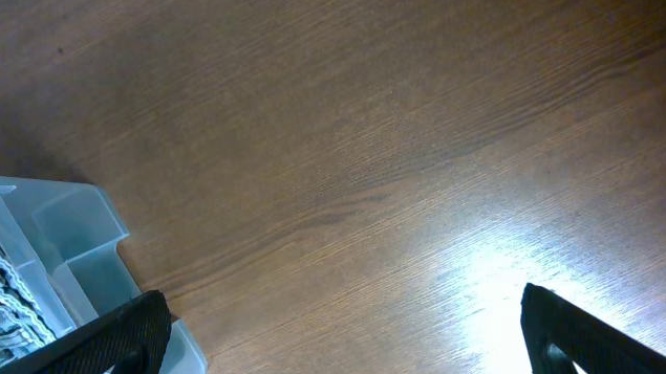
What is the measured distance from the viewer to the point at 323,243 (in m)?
0.353

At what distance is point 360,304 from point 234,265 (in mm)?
137

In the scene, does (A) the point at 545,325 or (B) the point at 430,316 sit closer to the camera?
(A) the point at 545,325

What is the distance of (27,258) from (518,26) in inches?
18.70

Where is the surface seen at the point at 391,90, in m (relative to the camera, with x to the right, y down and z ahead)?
(0.060, -0.098, 0.347)

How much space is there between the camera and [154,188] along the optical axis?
35.0 cm

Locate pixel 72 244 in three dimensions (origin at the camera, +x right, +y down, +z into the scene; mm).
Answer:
(-249, 55, 321)

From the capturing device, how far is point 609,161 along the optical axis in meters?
0.350

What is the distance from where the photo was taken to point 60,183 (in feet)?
1.073

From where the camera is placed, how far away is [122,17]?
34.3cm

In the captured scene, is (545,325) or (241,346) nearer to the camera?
(545,325)

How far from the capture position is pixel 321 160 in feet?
1.146

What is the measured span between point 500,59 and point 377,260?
0.794 ft

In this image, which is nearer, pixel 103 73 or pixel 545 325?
pixel 545 325

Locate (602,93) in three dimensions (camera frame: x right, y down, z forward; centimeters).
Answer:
(27.7, -9.6, 34.7)

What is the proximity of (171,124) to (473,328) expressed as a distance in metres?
0.380

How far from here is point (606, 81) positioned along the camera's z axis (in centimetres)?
34.7

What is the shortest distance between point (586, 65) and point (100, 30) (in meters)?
0.500

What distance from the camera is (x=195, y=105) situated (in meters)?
0.346

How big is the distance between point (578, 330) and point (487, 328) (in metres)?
0.328

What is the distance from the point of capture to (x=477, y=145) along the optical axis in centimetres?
34.9
